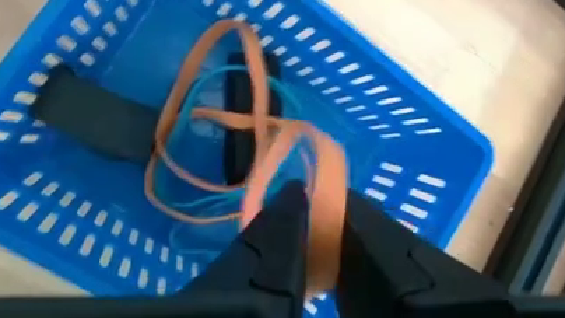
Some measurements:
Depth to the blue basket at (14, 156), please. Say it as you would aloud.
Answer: Fifteen centimetres
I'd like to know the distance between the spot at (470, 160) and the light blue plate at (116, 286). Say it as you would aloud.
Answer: Not visible
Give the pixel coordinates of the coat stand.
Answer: Can't see any coat stand
